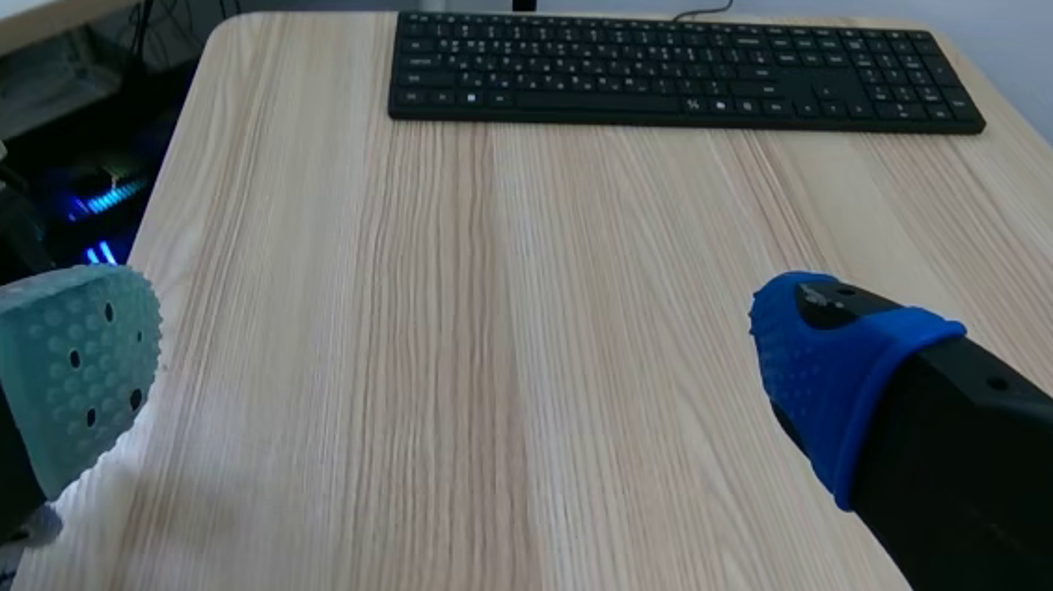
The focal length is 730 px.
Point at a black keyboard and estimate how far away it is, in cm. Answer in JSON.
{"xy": [515, 69], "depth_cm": 50.1}
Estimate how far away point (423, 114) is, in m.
0.475
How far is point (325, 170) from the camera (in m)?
0.445
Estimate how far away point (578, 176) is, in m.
0.452
